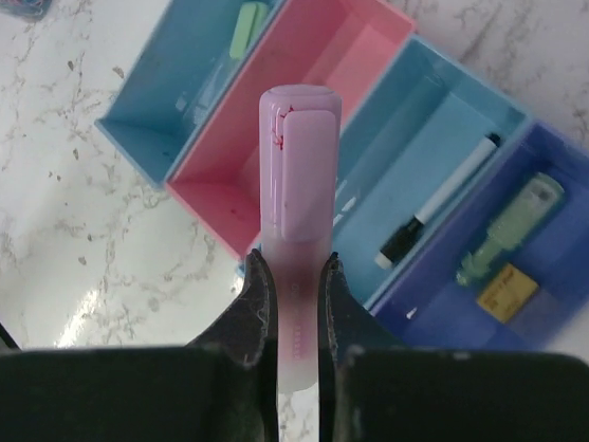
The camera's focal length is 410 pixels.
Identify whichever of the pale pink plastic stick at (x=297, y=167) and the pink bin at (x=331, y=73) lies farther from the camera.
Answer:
the pink bin
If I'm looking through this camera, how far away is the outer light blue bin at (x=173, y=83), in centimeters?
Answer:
approx. 31.5 cm
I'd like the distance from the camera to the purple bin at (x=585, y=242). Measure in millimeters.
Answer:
approx. 235 mm
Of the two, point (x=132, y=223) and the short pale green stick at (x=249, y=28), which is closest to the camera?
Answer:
the short pale green stick at (x=249, y=28)
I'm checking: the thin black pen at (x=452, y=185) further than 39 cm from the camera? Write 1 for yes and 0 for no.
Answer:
0
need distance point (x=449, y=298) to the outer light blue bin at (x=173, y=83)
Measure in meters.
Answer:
approx. 0.255 m
